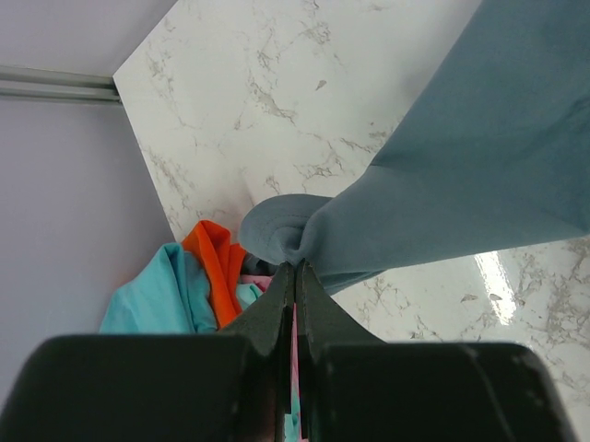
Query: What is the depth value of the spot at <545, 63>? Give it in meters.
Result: 0.209
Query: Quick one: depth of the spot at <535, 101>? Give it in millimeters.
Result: 214
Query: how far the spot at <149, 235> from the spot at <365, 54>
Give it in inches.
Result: 15.7
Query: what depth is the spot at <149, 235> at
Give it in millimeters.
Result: 538
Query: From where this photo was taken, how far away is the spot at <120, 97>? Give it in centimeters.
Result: 53.5
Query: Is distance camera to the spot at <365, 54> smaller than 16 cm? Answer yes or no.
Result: No.
